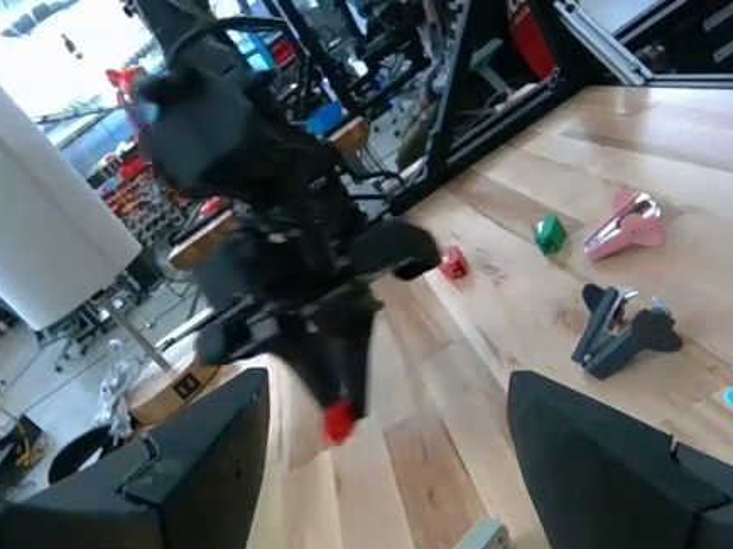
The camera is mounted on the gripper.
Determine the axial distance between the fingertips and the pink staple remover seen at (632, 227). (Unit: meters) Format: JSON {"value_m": 0.280}
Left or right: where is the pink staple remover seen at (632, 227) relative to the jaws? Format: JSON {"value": "right"}
